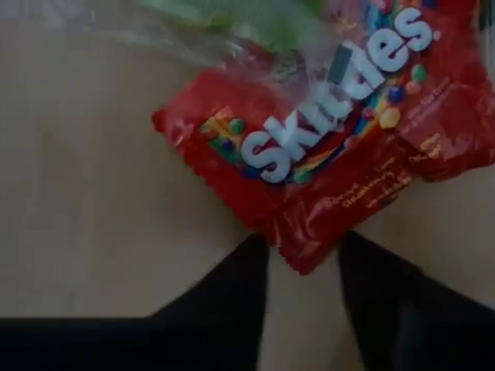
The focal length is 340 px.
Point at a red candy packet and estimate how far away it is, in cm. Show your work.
Pixel: (309, 148)
Endpoints: (219, 194), (475, 42)
Size in the image = sqrt((475 - 219)**2 + (194 - 42)**2) = 298 px
Physical size ~ 7.5 cm
Depth = focal length * physical size / size in the image = 340 * 7.5 / 298 = 8.6 cm
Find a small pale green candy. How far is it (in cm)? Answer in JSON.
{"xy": [420, 73], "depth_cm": 8.2}
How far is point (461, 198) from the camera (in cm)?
11.1
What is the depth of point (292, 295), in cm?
11.7
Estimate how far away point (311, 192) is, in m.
0.086
